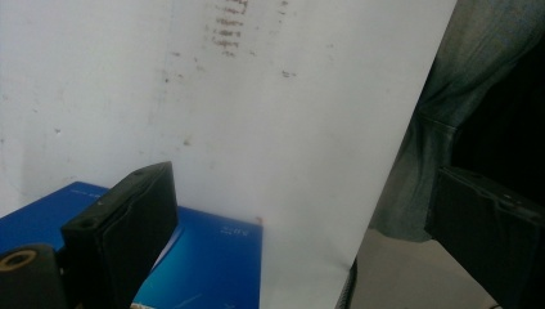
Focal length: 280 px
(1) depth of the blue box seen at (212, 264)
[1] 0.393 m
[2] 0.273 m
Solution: [2] 0.273 m
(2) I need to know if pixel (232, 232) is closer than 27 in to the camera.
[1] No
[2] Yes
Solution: [2] Yes
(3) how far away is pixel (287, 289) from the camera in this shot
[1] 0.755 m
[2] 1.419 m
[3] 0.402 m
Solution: [3] 0.402 m
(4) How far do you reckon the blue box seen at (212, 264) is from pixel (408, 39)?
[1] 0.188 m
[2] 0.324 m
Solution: [2] 0.324 m
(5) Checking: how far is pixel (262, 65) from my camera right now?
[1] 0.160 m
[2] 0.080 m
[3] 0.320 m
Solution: [3] 0.320 m
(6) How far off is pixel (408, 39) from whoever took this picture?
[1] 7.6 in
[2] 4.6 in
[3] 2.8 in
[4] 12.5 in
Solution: [4] 12.5 in
